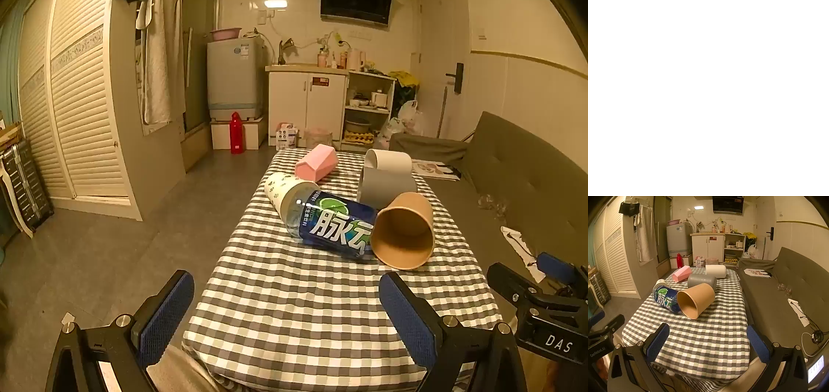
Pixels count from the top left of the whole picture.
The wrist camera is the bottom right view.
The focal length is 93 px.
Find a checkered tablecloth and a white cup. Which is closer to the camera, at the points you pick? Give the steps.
Checkered tablecloth: pixel (705, 339), depth ≈ 20.9 cm
White cup: pixel (716, 271), depth ≈ 42.5 cm
Comparison: 20.9 < 42.5
Closer: checkered tablecloth
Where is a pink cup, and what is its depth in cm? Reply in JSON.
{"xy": [682, 273], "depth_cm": 42.9}
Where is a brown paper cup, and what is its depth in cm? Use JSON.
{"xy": [695, 300], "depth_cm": 21.8}
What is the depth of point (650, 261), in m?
1.269
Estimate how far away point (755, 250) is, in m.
1.696
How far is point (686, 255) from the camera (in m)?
1.878
